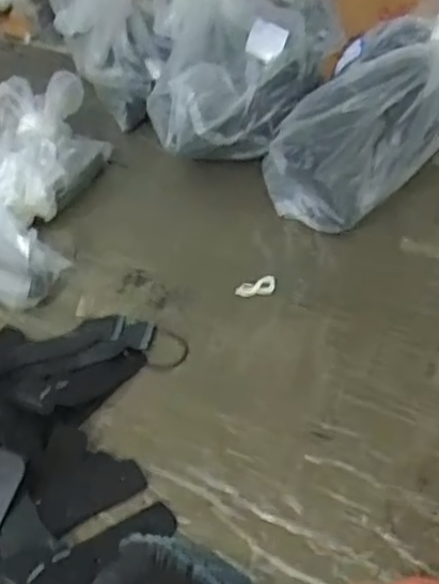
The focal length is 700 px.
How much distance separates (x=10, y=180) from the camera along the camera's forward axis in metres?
0.655

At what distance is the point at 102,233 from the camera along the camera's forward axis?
70.5 cm

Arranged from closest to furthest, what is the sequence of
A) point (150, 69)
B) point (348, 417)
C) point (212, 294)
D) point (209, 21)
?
1. point (348, 417)
2. point (212, 294)
3. point (209, 21)
4. point (150, 69)

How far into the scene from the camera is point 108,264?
66.4 centimetres

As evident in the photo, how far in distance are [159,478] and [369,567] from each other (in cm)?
15.1

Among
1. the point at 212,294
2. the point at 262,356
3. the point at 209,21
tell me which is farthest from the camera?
the point at 209,21

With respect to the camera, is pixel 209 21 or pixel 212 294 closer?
pixel 212 294

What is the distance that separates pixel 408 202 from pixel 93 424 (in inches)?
14.79

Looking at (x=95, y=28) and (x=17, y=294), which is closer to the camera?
(x=17, y=294)

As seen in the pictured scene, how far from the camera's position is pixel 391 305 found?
1.989 ft

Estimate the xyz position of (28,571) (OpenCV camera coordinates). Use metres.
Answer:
(-0.119, 0.174, 0.415)

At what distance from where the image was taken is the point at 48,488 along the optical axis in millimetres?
464

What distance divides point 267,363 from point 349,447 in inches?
4.06

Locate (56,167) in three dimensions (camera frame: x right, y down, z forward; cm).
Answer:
(-15.3, -11.4, 67.3)

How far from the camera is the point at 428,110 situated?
26.87 inches

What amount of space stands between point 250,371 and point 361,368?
8.6 centimetres

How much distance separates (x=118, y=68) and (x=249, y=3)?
6.93 inches

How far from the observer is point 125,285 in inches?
25.07

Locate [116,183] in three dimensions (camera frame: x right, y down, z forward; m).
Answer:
(-0.111, -0.114, 0.775)

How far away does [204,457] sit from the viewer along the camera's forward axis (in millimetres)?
491

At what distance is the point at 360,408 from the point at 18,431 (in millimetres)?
250

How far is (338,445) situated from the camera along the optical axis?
49.6cm
